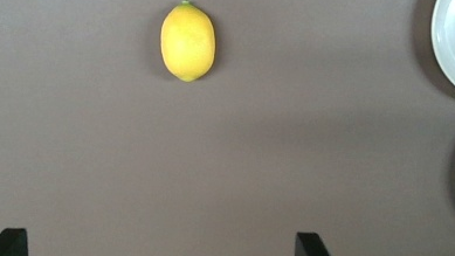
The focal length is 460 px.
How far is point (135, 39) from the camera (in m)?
0.559
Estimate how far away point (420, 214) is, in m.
0.591
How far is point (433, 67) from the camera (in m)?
0.564
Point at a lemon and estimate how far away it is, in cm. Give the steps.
Pixel: (188, 37)
Opposite edges: (187, 0), (187, 81)
Apparent size = 81 - 0 = 81 px
Physical size ≈ 9.4 cm
Distance = focal length × physical size / apparent size = 460 × 9.4 / 81 = 53.4 cm
